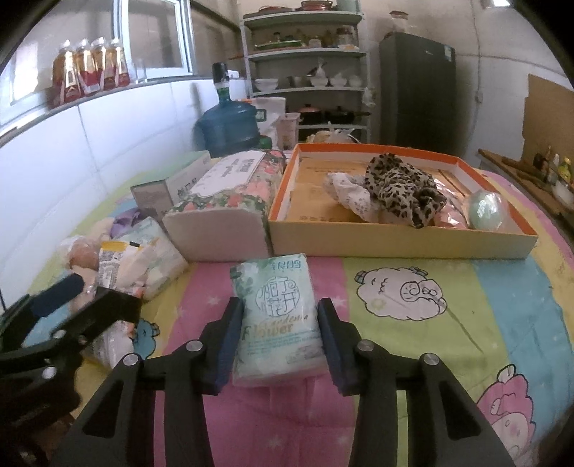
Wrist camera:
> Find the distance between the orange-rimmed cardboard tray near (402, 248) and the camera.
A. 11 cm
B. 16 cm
B
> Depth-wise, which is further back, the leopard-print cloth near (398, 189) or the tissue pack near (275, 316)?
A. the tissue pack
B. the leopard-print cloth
B
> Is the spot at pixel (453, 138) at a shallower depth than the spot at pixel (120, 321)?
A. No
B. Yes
A
